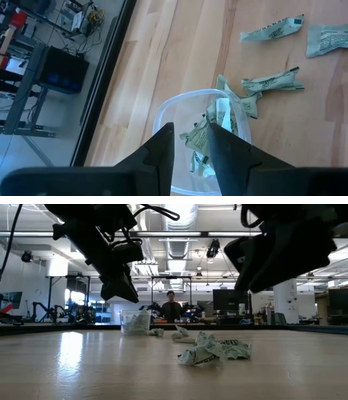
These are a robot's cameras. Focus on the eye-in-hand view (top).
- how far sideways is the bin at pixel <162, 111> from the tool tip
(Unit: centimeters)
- Left by 2.3 centimeters
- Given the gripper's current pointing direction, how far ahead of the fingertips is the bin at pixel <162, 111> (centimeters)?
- Approx. 6.5 centimeters
